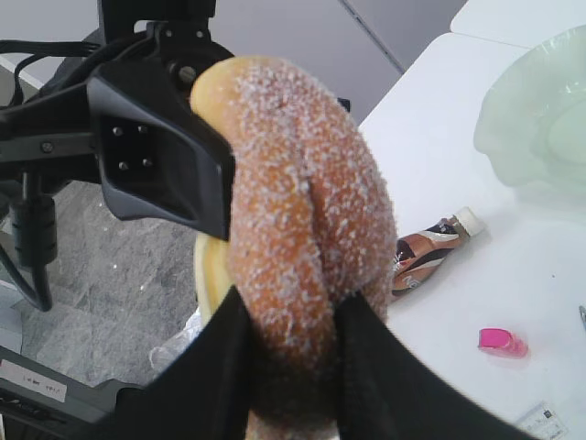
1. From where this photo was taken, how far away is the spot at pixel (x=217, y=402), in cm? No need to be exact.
About 7 cm.
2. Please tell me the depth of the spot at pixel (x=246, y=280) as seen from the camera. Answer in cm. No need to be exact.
About 10 cm.
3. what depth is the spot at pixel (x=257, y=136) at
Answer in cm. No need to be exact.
About 11 cm.
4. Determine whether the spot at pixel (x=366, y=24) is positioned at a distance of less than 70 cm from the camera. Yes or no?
No.
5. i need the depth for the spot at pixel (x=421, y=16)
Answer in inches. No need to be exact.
About 50 in.
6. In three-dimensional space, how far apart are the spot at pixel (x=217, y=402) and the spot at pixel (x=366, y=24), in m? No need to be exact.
About 1.34 m.
